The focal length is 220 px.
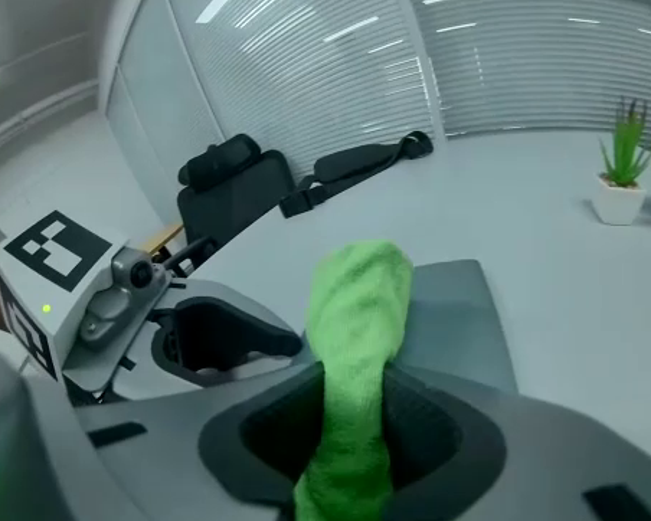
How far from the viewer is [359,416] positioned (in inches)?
3.40

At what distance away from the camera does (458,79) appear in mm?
480

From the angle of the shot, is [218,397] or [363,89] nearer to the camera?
[218,397]

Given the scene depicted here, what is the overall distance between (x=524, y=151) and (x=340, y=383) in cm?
57.4

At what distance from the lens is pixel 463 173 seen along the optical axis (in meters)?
0.345

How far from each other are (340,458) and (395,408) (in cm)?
4.3

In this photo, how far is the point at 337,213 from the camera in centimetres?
39.7

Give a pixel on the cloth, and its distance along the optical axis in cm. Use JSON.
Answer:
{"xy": [359, 313], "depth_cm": 10.6}

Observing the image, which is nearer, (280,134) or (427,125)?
(427,125)

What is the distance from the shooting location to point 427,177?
1.272 ft

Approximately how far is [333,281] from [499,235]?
193mm

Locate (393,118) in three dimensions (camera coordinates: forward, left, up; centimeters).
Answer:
(66.4, -23.2, 50.8)

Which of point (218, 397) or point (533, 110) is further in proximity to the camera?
point (533, 110)

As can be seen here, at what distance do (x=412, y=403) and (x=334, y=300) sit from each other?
6.1cm

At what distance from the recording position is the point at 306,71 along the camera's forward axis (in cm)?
69.0

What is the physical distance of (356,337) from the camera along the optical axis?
0.331 ft

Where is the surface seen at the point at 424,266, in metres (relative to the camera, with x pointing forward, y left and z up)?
(0.180, -0.087, -0.006)

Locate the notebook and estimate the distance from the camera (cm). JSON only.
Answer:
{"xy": [464, 327], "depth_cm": 12.0}

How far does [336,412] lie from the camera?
0.296 feet
